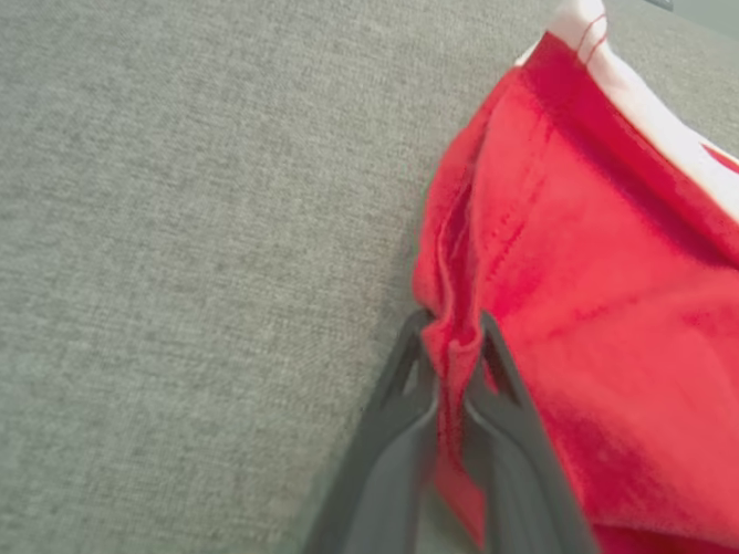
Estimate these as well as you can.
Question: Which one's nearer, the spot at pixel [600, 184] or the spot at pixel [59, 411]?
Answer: spot at pixel [59, 411]

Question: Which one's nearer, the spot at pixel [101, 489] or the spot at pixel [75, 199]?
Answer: spot at pixel [101, 489]

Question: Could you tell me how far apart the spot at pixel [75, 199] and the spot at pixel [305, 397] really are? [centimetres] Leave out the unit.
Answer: 6.4

